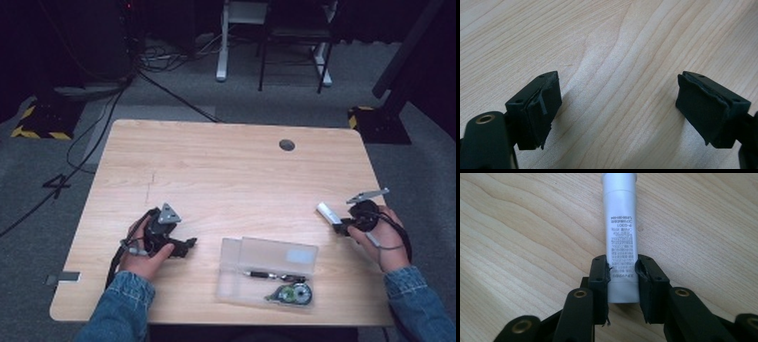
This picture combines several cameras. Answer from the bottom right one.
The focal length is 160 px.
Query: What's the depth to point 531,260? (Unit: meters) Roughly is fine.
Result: The depth is 0.12 meters.
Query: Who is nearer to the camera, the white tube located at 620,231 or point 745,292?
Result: The white tube located at 620,231, it seems.
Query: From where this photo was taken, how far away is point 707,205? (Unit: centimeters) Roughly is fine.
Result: Somewhere near 13 centimeters.
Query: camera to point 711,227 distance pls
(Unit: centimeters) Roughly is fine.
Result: Maybe 12 centimeters.
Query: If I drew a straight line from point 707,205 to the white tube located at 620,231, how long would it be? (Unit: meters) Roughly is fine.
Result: Best guess: 0.09 meters.
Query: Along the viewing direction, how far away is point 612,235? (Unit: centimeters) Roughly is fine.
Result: Somewhere near 8 centimeters.
